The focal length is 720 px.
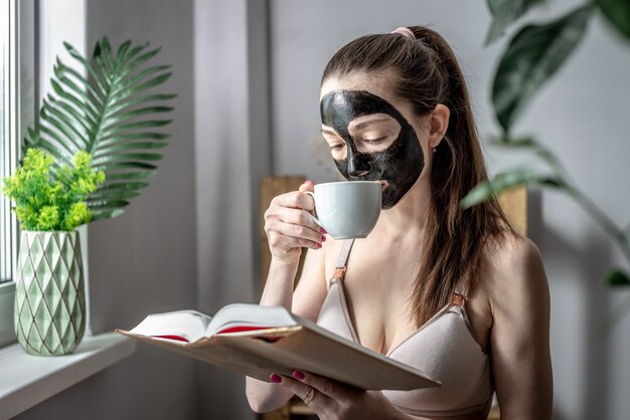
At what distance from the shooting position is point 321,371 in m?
0.84

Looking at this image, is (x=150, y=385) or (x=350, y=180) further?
(x=150, y=385)

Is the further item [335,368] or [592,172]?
[592,172]

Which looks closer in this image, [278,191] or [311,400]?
[311,400]

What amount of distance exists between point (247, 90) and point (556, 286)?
1.24 meters

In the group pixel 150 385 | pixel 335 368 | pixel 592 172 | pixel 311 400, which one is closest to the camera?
pixel 335 368

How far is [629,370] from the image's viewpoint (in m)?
2.45

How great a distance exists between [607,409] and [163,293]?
1.54m

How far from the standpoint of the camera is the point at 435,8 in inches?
99.0

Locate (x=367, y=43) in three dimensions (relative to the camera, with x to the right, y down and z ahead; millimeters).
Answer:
(94, -296, 1288)

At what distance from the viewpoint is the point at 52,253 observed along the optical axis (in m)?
1.37

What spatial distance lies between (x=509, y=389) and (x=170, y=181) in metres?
1.30

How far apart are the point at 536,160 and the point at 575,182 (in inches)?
5.8

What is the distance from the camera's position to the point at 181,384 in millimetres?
2305

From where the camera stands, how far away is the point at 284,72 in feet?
8.55

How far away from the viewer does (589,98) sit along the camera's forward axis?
8.06 ft

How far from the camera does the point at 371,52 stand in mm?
1261

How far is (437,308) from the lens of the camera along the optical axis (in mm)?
1255

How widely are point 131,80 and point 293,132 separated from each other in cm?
108

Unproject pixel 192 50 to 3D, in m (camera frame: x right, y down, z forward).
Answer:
(-0.40, -0.53, 2.40)

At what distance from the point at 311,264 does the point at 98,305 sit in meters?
0.56

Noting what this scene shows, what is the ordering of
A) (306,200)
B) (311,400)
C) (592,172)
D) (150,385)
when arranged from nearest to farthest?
(311,400) → (306,200) → (150,385) → (592,172)

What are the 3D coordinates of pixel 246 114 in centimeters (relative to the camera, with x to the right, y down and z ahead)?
(-22, -31, 237)
